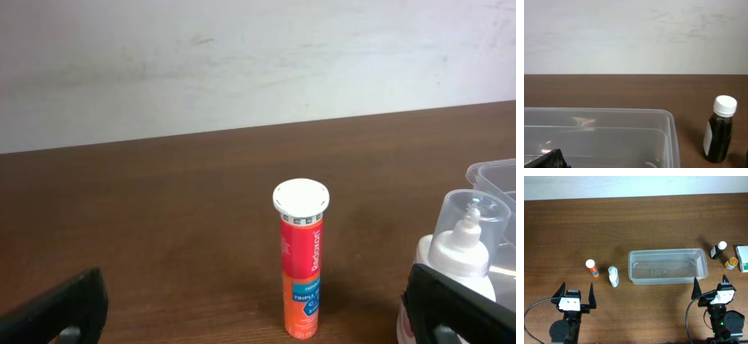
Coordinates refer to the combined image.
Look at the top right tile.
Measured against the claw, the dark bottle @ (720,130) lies right.
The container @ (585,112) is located 0.20m from the end effector's fingertips.
